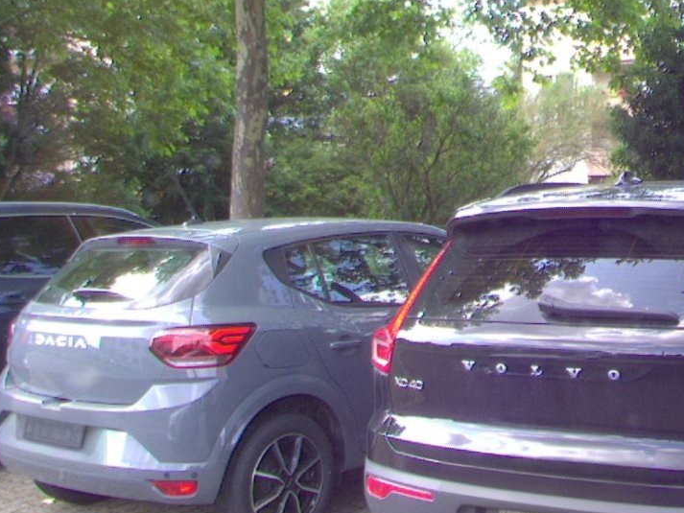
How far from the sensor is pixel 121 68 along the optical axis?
28326mm

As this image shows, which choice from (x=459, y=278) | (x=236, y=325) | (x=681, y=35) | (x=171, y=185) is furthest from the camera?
(x=171, y=185)

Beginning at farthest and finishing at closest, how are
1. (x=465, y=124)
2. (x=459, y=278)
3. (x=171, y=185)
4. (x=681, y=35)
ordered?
(x=171, y=185) → (x=465, y=124) → (x=681, y=35) → (x=459, y=278)

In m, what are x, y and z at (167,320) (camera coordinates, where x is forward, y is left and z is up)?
(4.42, 0.74, -0.27)

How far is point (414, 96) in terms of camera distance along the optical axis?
122 feet

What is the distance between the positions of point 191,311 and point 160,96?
20.6 meters

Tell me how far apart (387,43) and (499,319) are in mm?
6465

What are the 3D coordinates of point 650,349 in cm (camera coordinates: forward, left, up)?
(267, -90, -27)

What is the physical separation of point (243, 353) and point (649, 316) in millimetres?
2193

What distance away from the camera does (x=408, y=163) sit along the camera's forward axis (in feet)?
69.1

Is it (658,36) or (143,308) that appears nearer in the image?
(143,308)

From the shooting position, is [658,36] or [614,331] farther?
[658,36]

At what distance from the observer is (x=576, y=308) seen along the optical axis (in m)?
2.80

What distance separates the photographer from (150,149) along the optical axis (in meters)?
30.3

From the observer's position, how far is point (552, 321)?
2808 millimetres

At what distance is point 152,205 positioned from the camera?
3716 cm

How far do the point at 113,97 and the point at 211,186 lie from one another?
413 inches

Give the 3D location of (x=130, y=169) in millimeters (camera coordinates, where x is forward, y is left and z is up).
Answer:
(35133, 7043, 2937)

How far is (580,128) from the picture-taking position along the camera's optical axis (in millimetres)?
28966

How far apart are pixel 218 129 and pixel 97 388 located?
104ft

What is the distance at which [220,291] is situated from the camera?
4.57 meters

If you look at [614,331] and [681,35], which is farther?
[681,35]

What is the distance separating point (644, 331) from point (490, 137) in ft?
62.2
